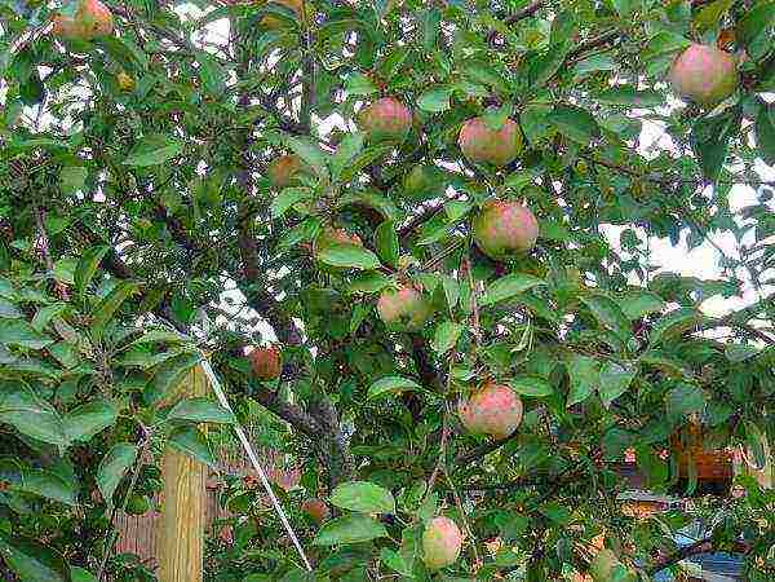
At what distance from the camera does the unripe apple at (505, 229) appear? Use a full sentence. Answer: From where the picture was taken, the unripe apple at (505, 229) is about 161.7 centimetres away.
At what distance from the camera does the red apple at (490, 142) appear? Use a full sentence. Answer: From where the picture was taken, the red apple at (490, 142) is about 163.5 centimetres away.
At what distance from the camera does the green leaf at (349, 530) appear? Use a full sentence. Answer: From where the picture was taken, the green leaf at (349, 530) is about 147.4 centimetres away.
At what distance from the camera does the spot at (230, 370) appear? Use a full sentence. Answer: From where the picture was taken, the spot at (230, 370) is about 219.6 centimetres away.
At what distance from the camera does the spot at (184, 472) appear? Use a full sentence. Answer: From where the picture was taken, the spot at (184, 472) is about 164.9 centimetres away.
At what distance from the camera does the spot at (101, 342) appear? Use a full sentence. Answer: From where the picture was taken, the spot at (101, 342) is about 151.7 centimetres away.
